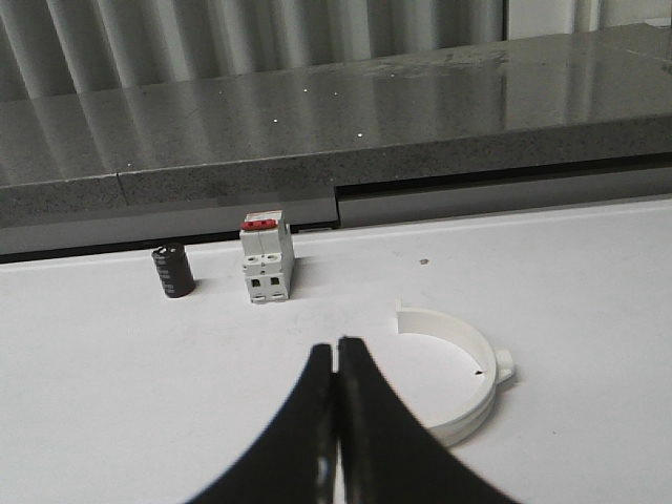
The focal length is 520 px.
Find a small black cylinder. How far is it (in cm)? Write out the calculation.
Position in the image: (169, 257)
Edge pixels: (165, 244), (182, 295)
Span in pixels = √((182 − 165)² + (295 − 244)²) = 54 px
Actual span ≈ 5.2 cm
Depth = focal length × actual span / span in pixels = 520 × 5.2 / 54 = 50.1 cm
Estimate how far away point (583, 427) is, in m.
0.32
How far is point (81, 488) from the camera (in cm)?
32.2
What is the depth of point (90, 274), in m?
0.57
